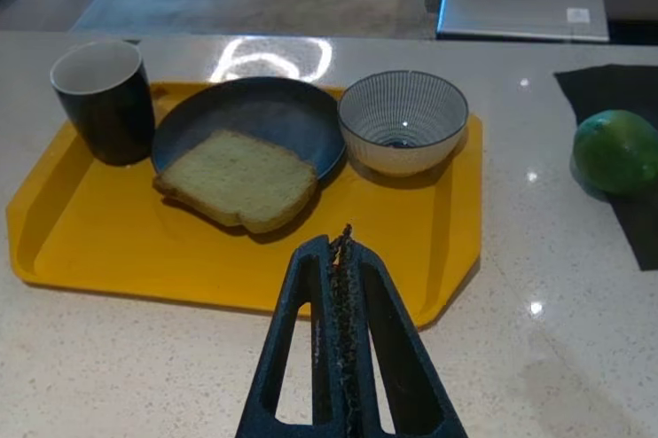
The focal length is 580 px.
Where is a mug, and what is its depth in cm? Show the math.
Pixel: (88, 65)
Edges: (87, 44), (127, 164)
Size in the image = sqrt((127 - 87)^2 + (164 - 44)^2) = 126 px
True size: about 12.3 cm
Distance from the camera = focal length * true size / size in the image = 580 * 12.3 / 126 = 56.6 cm
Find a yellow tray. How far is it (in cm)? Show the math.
Pixel: (100, 238)
Edges: (8, 229), (480, 221)
Size in the image = sqrt((480 - 8)^2 + (229 - 221)^2) = 472 px
True size: about 42.5 cm
Distance from the camera = focal length * true size / size in the image = 580 * 42.5 / 472 = 52.2 cm
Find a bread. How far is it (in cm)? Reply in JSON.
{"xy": [238, 178], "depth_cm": 53.2}
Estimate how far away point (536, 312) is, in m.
0.451
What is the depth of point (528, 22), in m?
1.690
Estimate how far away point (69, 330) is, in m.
0.488
